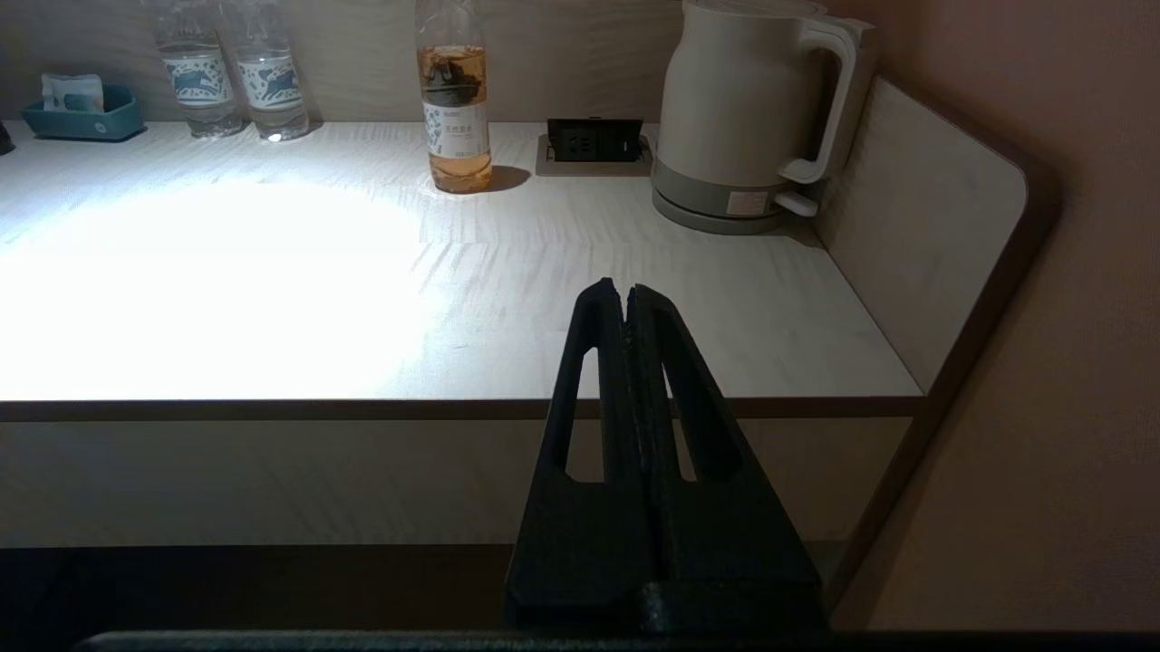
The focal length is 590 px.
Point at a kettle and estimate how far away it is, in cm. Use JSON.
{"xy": [743, 78], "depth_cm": 47.5}
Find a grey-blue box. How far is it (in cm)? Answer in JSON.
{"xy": [82, 125], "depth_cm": 70.5}
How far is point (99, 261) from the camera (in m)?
0.501
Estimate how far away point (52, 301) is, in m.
0.454
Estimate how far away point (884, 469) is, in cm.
44.1
